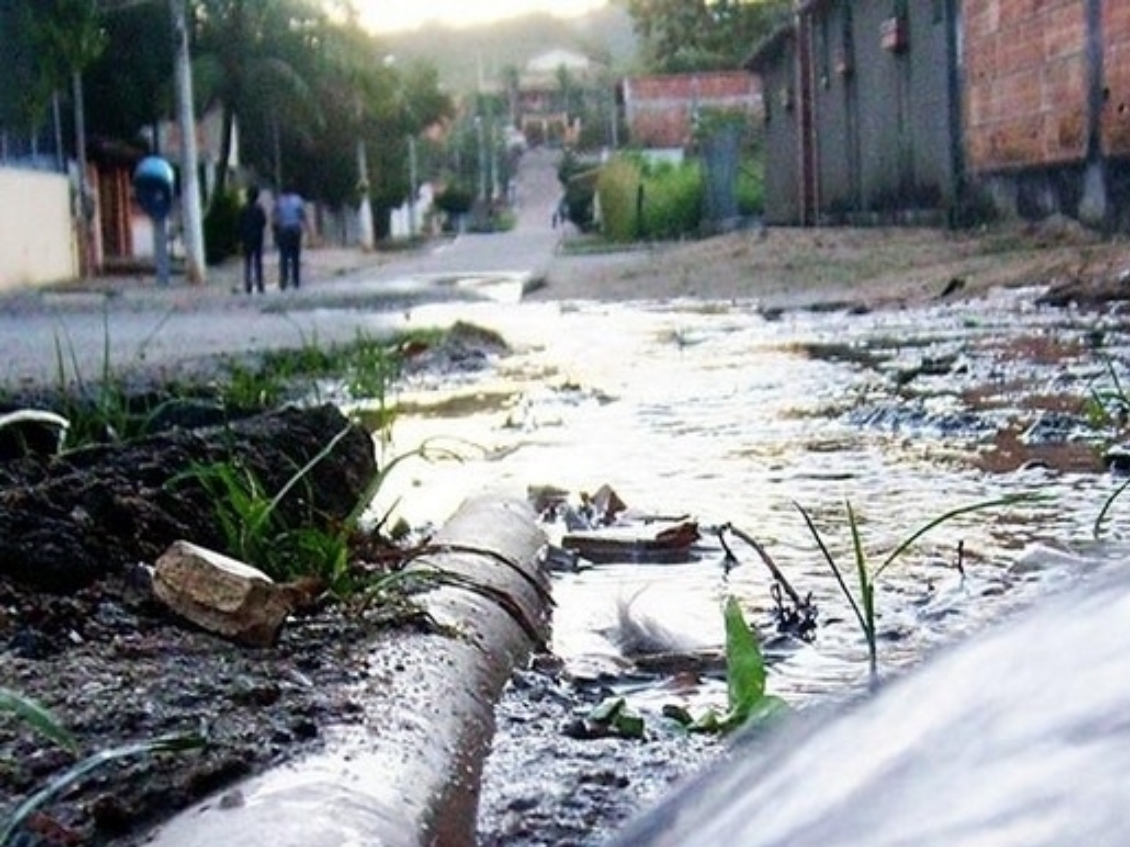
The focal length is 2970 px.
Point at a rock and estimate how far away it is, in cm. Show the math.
Position in the image: (220, 593)
Opposite edges: (154, 565), (281, 622)
Size in the image = √((281 - 154)² + (622 - 565)²) = 139 px
Actual size ≈ 8.5 cm
Distance from the camera = focal length · actual size / size in the image = 2970 · 8.5 / 139 = 181.6 cm
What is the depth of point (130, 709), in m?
1.684
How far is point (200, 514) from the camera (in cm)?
199.9
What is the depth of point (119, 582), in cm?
186.5
